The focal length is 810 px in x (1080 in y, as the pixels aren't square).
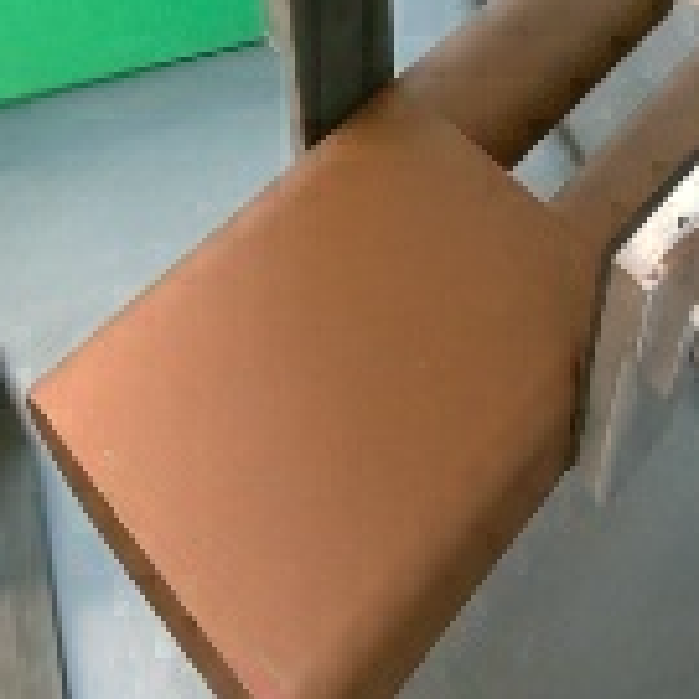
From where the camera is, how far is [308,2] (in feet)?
0.484

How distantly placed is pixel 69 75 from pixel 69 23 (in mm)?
17

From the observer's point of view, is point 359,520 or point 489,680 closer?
point 359,520

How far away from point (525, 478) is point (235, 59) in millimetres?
272

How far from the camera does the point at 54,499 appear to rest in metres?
0.247

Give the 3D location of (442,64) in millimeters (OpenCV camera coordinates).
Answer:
(19, -42, 164)

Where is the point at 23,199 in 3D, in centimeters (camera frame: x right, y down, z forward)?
(-12.0, -4.1, 31.8)

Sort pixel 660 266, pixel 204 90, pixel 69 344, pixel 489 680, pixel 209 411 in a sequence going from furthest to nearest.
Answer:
pixel 204 90 > pixel 69 344 > pixel 489 680 > pixel 209 411 > pixel 660 266

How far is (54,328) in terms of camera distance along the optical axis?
283 millimetres

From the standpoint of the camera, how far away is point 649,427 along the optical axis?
0.399ft

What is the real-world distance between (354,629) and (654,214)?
0.193ft

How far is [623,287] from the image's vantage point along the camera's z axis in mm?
106

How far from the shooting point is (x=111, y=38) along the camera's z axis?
1.134 feet

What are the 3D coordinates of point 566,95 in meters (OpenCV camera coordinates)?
(0.047, -0.041, 0.173)

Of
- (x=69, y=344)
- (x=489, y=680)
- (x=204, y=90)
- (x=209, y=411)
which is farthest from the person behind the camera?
(x=204, y=90)

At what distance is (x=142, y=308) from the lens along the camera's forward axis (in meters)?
0.135

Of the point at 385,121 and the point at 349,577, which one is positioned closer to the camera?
the point at 349,577

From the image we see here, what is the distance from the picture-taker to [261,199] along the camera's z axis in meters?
0.146

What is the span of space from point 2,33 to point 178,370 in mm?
247

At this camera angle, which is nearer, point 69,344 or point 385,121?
point 385,121

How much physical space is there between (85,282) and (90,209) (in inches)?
1.13

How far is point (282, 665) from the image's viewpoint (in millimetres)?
104

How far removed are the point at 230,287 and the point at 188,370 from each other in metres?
0.014
